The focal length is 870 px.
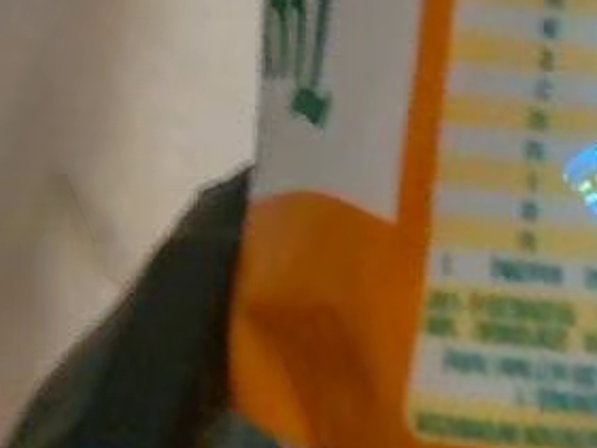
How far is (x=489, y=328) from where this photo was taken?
2.24 inches

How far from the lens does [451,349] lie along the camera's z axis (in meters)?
0.057

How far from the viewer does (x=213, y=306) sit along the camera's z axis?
7.0 centimetres

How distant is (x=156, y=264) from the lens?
75 millimetres

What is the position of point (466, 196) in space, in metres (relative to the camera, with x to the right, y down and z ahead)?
(0.011, -0.002, 0.057)

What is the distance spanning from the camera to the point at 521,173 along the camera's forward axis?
5.6 cm

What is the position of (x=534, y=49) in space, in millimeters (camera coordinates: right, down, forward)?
(16, -12, 55)

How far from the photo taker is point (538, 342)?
5.6 centimetres

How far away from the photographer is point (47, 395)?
0.068 metres

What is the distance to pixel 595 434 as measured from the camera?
0.184 feet

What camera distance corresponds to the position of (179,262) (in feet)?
0.244

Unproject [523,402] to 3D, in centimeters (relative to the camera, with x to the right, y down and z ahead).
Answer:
(1.5, 1.2, 5.7)
